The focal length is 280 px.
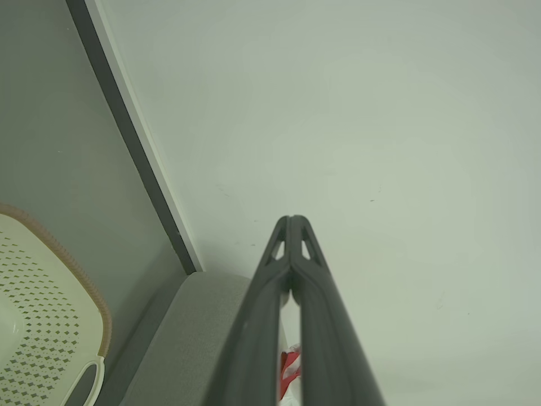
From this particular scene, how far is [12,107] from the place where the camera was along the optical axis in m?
0.46

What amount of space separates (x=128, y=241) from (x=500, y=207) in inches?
36.63

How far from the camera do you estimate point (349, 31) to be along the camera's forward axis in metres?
0.51

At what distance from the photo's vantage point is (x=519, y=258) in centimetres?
65.8

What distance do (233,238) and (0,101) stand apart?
1.774ft

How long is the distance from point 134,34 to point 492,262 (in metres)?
1.00

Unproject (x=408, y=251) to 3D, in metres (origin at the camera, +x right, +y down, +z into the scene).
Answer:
(0.394, 0.136, 0.738)

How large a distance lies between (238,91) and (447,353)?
3.524ft

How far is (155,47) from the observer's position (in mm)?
551

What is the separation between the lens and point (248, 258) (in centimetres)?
81.3

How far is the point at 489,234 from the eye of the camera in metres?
0.64

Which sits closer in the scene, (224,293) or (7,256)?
(7,256)

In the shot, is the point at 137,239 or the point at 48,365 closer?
the point at 48,365

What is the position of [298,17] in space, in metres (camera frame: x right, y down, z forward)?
(0.053, -0.343, 0.503)

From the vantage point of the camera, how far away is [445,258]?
703mm

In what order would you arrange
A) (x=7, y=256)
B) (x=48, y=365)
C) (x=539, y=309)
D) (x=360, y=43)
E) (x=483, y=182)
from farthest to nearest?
(x=539, y=309) → (x=483, y=182) → (x=360, y=43) → (x=48, y=365) → (x=7, y=256)

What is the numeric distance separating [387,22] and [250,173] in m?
0.41

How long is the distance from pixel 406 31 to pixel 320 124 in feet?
0.76

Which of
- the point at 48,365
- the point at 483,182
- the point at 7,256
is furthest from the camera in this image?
the point at 483,182

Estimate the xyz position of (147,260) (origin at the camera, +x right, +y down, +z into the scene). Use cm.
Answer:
(-33.9, 16.0, 77.2)

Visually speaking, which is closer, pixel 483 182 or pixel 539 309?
pixel 483 182

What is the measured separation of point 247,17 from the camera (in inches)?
20.14

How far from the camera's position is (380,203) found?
0.68m
